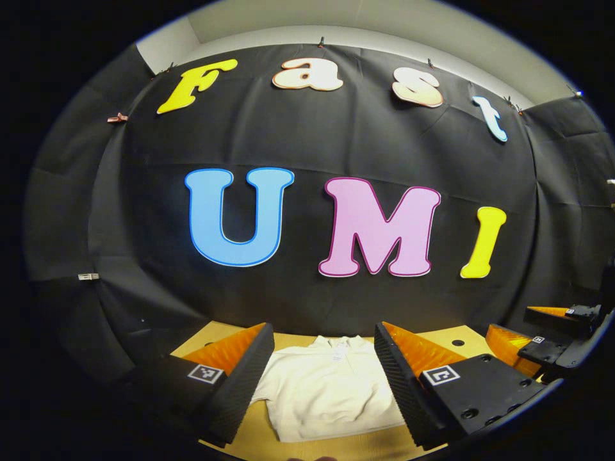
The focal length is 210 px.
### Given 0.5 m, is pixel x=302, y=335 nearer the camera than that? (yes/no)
No

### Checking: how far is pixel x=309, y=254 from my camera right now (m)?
The distance from the camera to pixel x=309, y=254 comes out to 0.570 m.

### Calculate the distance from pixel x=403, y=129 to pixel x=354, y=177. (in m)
The Euclidean distance from pixel x=403, y=129 to pixel x=354, y=177 measures 0.251 m.

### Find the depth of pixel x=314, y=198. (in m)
Pixel x=314, y=198 appears at a camera distance of 0.545 m.

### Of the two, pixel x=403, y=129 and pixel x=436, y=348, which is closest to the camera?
The nearer to the camera, of pixel x=403, y=129 and pixel x=436, y=348, is pixel x=436, y=348.

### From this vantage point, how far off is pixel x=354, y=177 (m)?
Pixel x=354, y=177 appears at a camera distance of 0.532 m.

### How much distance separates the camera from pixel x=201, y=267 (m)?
From the viewpoint of this photo, pixel x=201, y=267 is 0.599 m away.

